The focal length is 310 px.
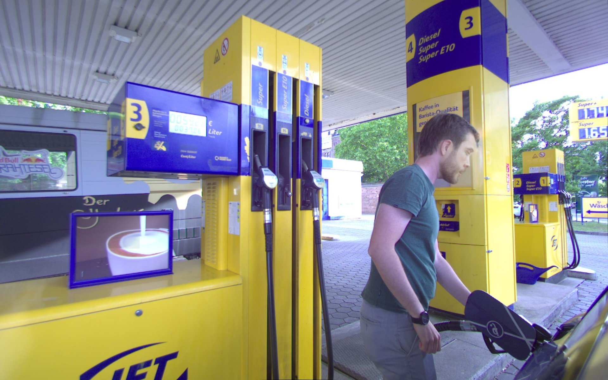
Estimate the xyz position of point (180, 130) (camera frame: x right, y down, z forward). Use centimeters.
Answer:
(-56, -25, 147)

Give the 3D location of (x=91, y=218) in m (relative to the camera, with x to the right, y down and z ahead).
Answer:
(-2.94, 0.44, 4.45)

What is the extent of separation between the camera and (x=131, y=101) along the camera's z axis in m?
1.28

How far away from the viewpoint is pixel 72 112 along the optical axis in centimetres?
448

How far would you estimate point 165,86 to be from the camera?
1230 mm

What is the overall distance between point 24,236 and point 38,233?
141 mm

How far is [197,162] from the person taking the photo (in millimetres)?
1490

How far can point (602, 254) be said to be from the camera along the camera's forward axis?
921cm

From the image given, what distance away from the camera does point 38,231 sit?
161 inches

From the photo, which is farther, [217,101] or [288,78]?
[288,78]

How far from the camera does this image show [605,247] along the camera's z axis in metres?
10.7

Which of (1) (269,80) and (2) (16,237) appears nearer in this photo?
(1) (269,80)

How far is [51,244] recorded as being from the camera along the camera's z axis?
164 inches

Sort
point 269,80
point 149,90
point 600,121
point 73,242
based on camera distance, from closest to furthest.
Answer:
point 149,90
point 269,80
point 73,242
point 600,121

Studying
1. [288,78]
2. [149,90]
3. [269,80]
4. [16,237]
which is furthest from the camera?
[16,237]

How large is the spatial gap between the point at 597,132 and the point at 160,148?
865 inches

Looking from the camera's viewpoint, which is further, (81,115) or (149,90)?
(81,115)

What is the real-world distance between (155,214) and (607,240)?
1712 cm

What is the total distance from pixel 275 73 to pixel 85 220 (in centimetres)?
429

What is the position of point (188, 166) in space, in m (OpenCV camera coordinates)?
(-0.52, -0.09, 1.46)

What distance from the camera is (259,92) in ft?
6.28

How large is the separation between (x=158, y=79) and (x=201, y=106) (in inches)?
11.2

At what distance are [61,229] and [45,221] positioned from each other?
0.68 ft
